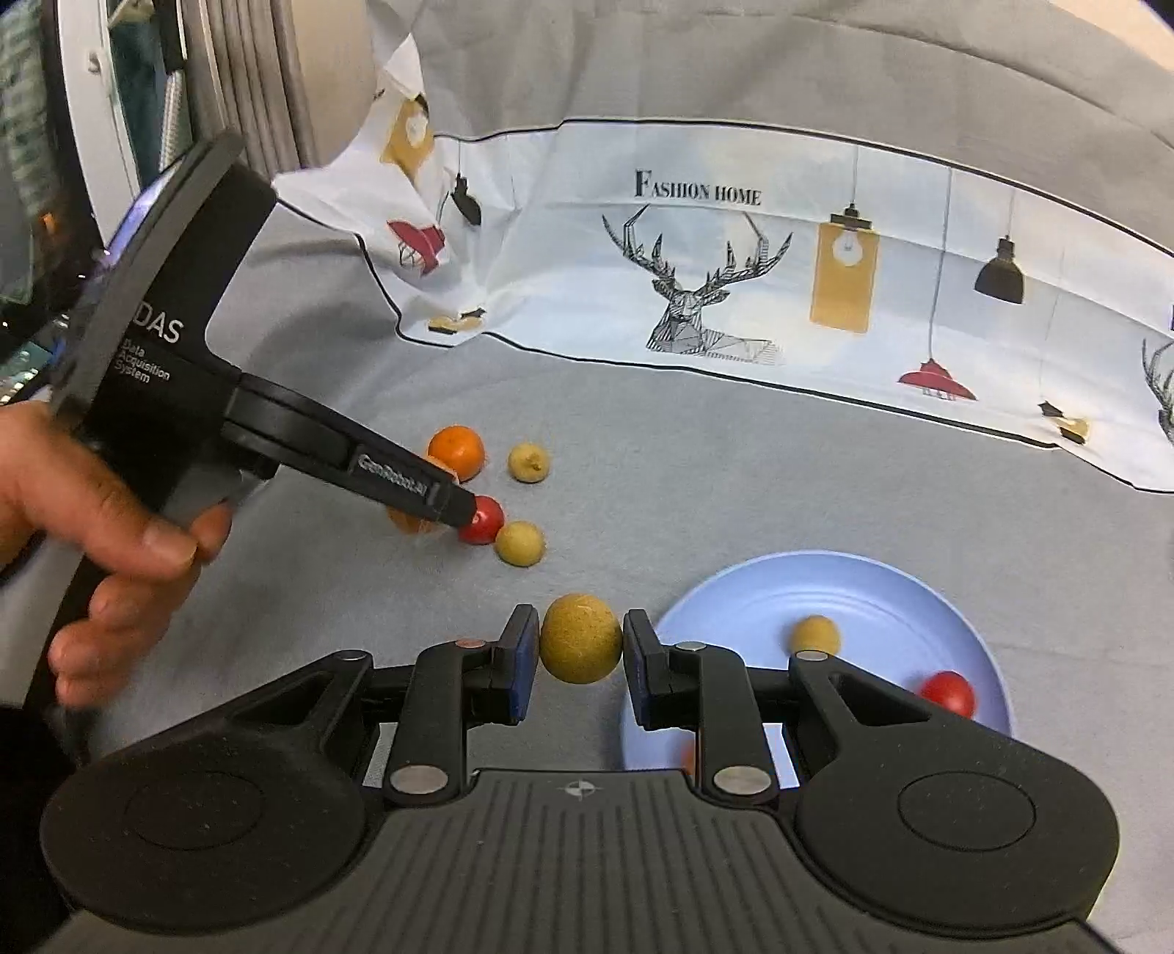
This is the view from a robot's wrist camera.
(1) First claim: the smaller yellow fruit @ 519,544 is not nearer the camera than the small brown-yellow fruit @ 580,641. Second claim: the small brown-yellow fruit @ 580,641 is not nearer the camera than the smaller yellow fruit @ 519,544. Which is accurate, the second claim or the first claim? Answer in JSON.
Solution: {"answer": "the first claim"}
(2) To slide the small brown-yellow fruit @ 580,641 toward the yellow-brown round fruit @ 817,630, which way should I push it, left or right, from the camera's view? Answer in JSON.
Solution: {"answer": "right"}
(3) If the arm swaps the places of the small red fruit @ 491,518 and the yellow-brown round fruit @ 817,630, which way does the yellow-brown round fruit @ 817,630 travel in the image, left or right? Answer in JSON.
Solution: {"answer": "left"}
